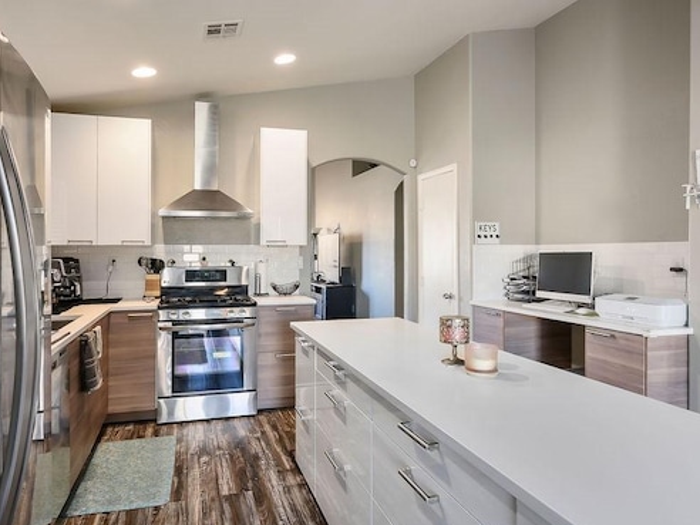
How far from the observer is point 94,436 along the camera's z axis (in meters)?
3.45

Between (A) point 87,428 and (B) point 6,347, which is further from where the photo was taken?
(A) point 87,428

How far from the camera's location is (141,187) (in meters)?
4.38

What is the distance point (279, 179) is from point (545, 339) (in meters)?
2.66

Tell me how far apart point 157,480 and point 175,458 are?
31 centimetres

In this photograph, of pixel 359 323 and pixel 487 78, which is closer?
pixel 359 323

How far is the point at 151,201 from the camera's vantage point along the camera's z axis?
4626 mm

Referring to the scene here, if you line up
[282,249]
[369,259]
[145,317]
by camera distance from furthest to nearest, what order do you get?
[369,259], [282,249], [145,317]

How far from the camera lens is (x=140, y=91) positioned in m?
4.43

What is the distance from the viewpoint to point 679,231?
10.8 feet

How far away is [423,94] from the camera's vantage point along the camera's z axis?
17.3 feet

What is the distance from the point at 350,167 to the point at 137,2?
6.04 meters

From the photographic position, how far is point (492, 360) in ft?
5.63

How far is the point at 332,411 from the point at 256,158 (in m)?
3.24

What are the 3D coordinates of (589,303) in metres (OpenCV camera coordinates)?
(1.71, 0.30, 3.63)

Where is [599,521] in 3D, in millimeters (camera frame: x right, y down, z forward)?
(378, 392, 766)

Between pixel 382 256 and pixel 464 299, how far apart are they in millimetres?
2991

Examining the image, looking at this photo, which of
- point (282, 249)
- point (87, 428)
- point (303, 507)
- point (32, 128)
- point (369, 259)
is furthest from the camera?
point (369, 259)

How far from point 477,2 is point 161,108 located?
293 centimetres

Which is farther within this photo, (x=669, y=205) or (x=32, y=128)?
(x=669, y=205)

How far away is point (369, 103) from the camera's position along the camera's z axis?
17.6 feet

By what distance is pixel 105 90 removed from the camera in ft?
14.0

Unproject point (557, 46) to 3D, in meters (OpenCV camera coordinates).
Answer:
(1.75, -1.82, 4.34)
